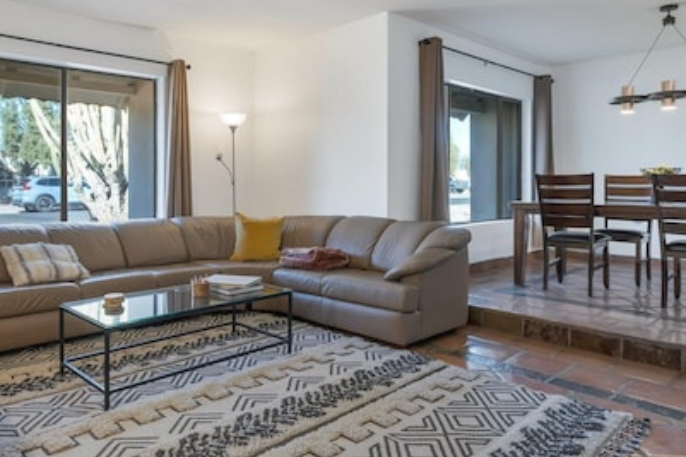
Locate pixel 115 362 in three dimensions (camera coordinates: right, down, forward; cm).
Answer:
(-136, 79, 309)

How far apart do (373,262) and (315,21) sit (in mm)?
2310

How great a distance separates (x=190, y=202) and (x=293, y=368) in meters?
2.59

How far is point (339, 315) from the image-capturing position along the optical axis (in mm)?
3892

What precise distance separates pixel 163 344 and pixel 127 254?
115 cm

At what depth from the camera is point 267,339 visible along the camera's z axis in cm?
368

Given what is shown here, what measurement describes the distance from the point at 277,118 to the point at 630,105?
332 cm

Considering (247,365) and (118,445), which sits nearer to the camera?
(118,445)

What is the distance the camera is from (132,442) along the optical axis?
2214 mm

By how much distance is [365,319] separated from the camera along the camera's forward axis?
3.74 m

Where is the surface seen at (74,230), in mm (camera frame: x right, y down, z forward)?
(-2165, 12, 4078)

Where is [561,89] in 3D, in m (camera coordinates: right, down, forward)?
(2.82, -1.82, 7.01)

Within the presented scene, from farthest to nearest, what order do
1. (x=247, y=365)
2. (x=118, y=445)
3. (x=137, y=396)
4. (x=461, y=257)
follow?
(x=461, y=257)
(x=247, y=365)
(x=137, y=396)
(x=118, y=445)

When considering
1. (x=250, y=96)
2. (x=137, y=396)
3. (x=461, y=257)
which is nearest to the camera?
(x=137, y=396)

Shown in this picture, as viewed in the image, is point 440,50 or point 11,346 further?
point 440,50

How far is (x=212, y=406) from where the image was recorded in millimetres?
2583

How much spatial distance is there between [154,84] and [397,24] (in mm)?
2475

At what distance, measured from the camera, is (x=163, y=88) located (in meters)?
5.09

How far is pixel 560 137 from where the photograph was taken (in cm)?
710

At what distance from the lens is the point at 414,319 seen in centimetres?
361

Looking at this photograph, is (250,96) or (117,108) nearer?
(117,108)

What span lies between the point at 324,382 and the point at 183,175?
2.90 m

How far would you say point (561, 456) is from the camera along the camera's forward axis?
2.26 m
